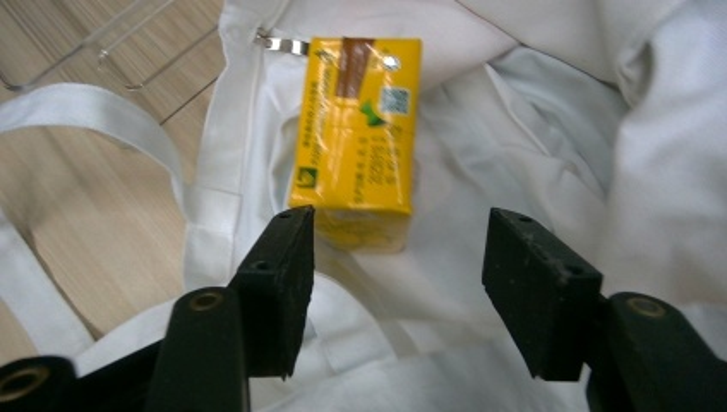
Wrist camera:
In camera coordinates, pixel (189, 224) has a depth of 0.211 m.
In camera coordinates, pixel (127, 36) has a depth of 0.267 m.
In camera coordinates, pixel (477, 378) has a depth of 0.125 m.
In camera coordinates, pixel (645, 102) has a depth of 0.136 m.
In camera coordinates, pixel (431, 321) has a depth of 0.207 m.
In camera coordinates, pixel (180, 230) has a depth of 0.231 m.
